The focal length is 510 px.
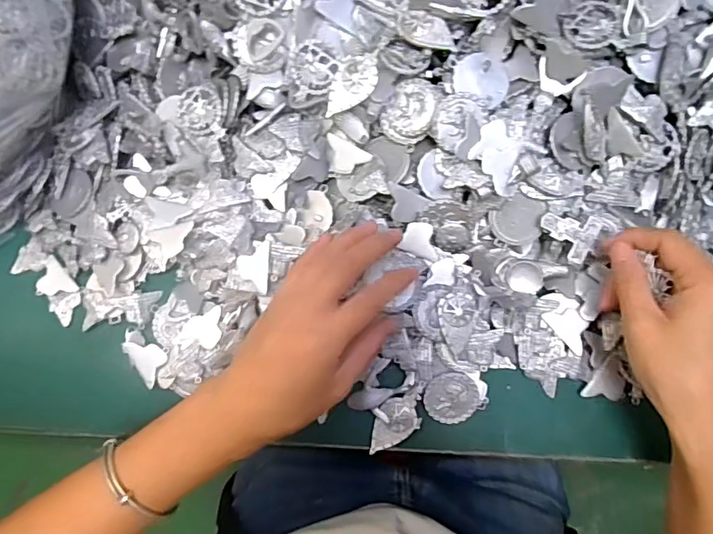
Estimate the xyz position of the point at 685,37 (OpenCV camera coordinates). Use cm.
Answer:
(21.3, -14.8, 33.3)

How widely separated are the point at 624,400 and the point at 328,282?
22.6cm

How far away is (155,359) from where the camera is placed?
0.372m

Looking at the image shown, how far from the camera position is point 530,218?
35.8cm

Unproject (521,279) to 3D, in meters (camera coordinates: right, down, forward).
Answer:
(0.116, 0.009, 0.361)

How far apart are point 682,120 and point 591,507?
0.915 meters

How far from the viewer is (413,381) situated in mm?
359

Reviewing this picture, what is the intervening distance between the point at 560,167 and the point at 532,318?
0.106 m

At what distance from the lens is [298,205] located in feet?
1.220

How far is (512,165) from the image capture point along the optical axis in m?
0.335

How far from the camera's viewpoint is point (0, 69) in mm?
315

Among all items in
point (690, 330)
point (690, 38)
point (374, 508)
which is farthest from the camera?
point (374, 508)

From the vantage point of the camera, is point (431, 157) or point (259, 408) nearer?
point (259, 408)

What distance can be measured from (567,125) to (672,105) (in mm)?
68

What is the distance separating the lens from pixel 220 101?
36.7 cm

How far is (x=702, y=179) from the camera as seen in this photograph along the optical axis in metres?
0.364

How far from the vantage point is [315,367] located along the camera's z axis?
11.25 inches

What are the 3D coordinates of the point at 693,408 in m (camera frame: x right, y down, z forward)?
(0.178, 0.075, 0.271)

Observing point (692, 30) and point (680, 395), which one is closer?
point (680, 395)

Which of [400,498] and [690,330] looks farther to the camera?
[400,498]

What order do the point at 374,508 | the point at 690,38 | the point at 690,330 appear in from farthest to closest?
the point at 374,508, the point at 690,38, the point at 690,330

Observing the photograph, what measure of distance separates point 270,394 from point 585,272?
9.15 inches

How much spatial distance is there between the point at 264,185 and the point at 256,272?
0.062 metres
